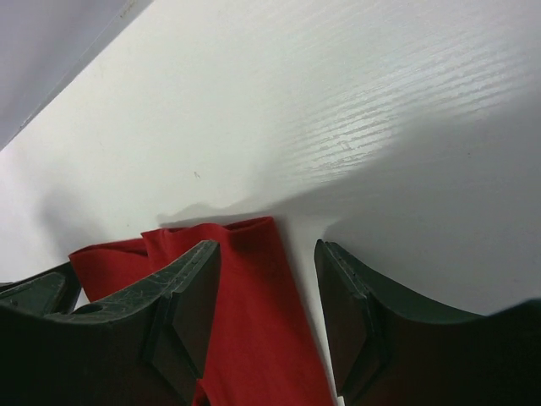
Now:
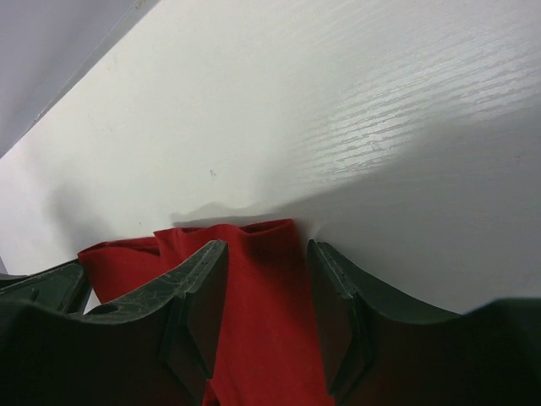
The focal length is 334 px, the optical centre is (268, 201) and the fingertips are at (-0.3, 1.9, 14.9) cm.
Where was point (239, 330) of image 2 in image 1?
[226, 326]
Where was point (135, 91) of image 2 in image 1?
[121, 97]
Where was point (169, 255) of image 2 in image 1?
[156, 255]
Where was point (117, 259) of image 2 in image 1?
[105, 261]
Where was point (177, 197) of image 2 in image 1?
[163, 199]
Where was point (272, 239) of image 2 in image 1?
[253, 236]
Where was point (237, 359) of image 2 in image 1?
[224, 355]
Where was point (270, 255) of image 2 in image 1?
[252, 252]
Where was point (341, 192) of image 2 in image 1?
[316, 190]
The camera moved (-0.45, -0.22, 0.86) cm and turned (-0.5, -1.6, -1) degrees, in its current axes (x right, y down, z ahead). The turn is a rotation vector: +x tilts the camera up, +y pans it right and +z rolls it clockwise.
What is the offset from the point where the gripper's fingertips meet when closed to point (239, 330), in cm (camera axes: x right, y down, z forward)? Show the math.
In image 1: (226, 326)
Lens distortion: small
With the camera's turn undone = (226, 326) rotated by (0.5, 1.6, 1) degrees = (233, 322)
Parallax in y = 322 − 330 = -8 px, too small to triangulate
Estimated depth ≈ 19.1 cm
Right of the camera = (x − centre x) × depth ÷ focal length = (239 − 268) × 19.1 ÷ 334 = -1.7 cm
Down from the camera = (y − centre y) × depth ÷ focal length = (330 − 201) × 19.1 ÷ 334 = 7.4 cm
From the fingertips = (right, down, depth) − fingertips = (-1.7, 7.4, 19.1) − (-0.3, 1.9, 14.9) = (-1.4, 5.5, 4.2) cm
Would closing now pinch that exact spot? no
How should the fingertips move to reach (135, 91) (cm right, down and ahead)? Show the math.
In image 1: (121, 97)
Lens distortion: small
With the camera's turn undone = (121, 97) rotated by (0.5, 1.6, 1) degrees = (133, 93)
Parallax in x = 133 − 135 = -2 px, too small to triangulate
Estimated depth ≈ 19.9 cm
Right of the camera = (x − centre x) × depth ÷ focal length = (135 − 268) × 19.9 ÷ 334 = -7.9 cm
Down from the camera = (y − centre y) × depth ÷ focal length = (91 − 201) × 19.9 ÷ 334 = -6.6 cm
From the fingertips = (right, down, depth) − fingertips = (-7.9, -6.6, 19.9) − (-0.3, 1.9, 14.9) = (-7.6, -8.5, 5.0) cm
Would closing now pinch that exact spot? no
